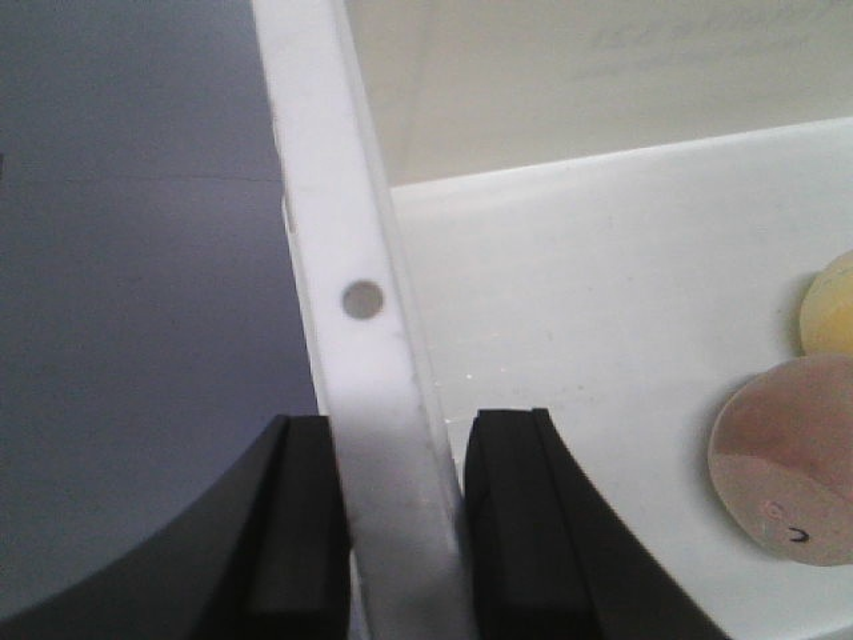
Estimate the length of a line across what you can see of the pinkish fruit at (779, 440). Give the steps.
Actual size ≈ 7.6 cm
Endpoints: (779, 366), (779, 554)
Apparent size = 554 - 366 = 188 px
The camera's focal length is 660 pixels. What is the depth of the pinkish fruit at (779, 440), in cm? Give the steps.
Distance = focal length * actual size / apparent size = 660 * 7.6 / 188 = 26.7 cm
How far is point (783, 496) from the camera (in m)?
0.26
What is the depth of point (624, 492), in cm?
31.4
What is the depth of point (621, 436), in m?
0.32
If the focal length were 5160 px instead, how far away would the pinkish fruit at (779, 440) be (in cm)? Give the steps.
Distance = focal length * actual size / apparent size = 5160 * 7.6 / 188 = 208.6 cm
